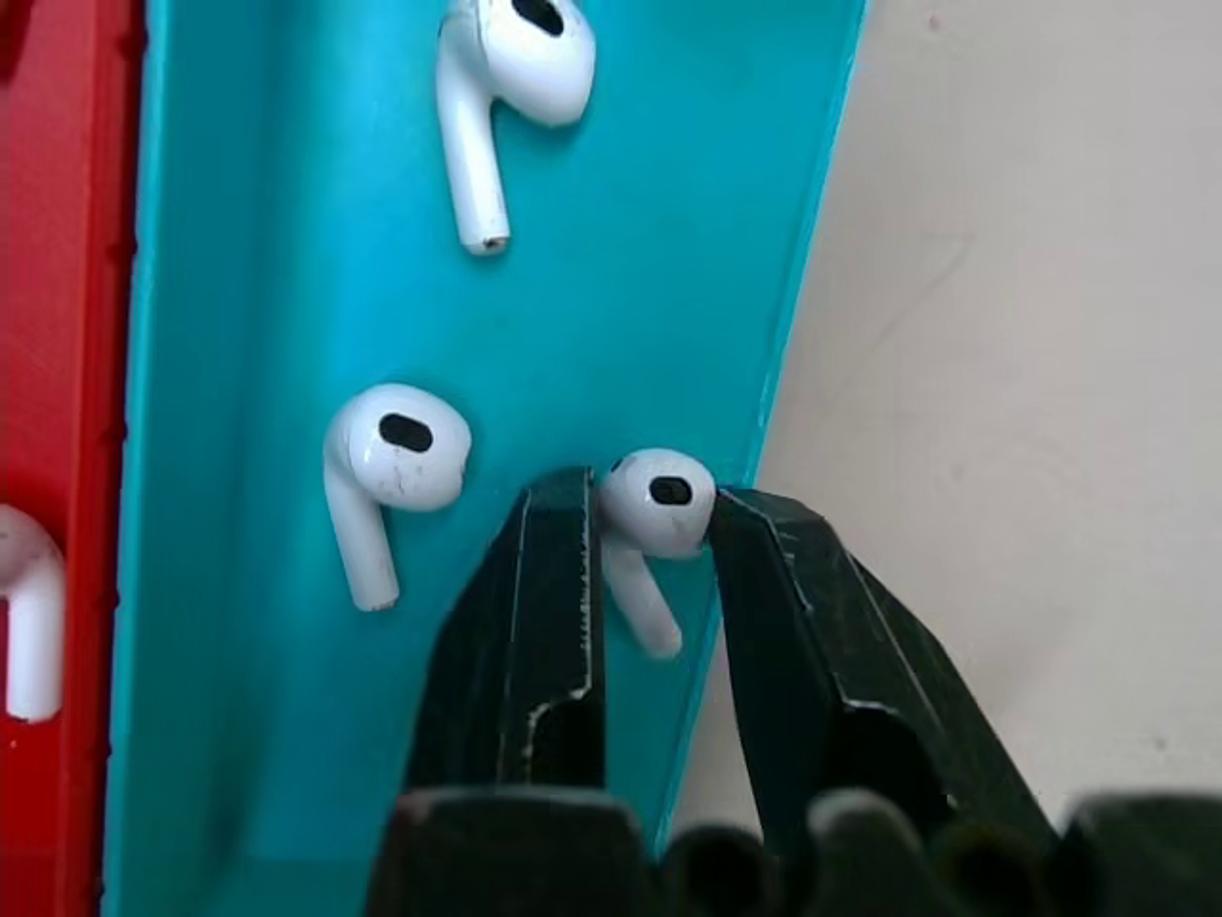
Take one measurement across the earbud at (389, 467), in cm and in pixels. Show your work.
True size ~ 2.2 cm
Edge pixels: (340, 552), (432, 396)
Apparent size = sqrt((432 - 340)**2 + (552 - 396)**2) = 181 px
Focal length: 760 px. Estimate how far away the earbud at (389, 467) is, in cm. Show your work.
Distance from the camera = focal length * true size / apparent size = 760 * 2.2 / 181 = 9.2 cm
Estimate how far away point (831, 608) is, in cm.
6.9
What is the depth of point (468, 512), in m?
0.100
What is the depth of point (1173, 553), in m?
0.135
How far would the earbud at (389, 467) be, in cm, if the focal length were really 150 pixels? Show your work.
Distance from the camera = focal length * true size / apparent size = 150 * 2.2 / 181 = 1.8 cm
